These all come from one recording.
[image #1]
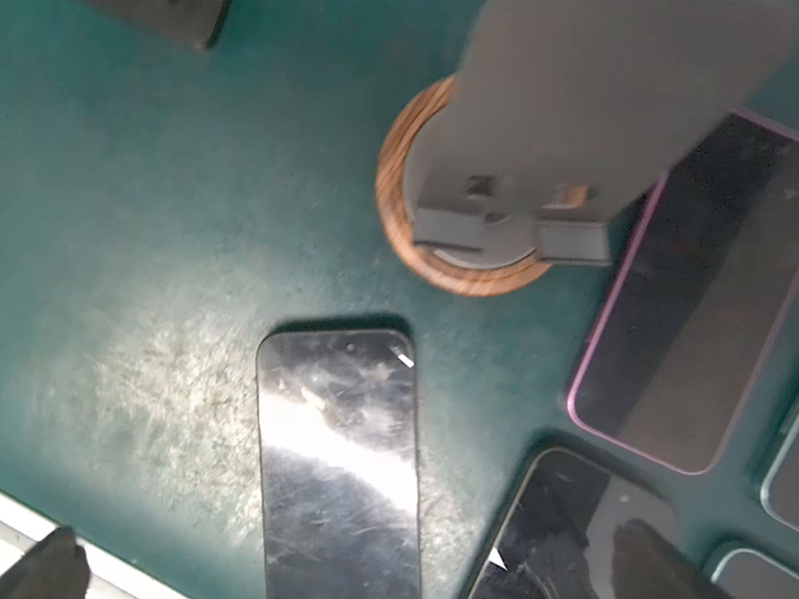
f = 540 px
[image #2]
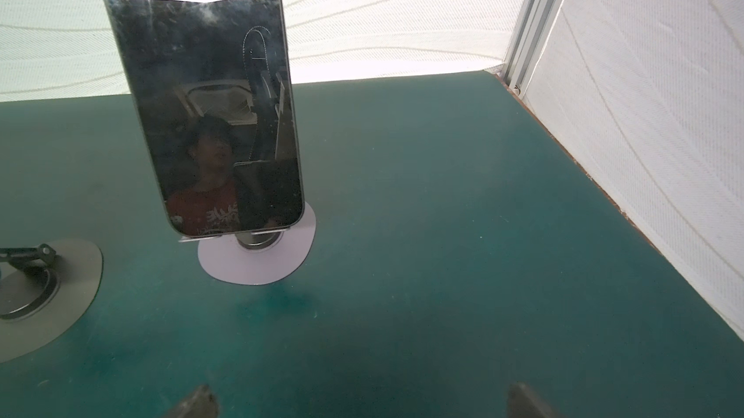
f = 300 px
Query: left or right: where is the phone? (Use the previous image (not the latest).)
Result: Right.
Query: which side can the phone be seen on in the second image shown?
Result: Left.
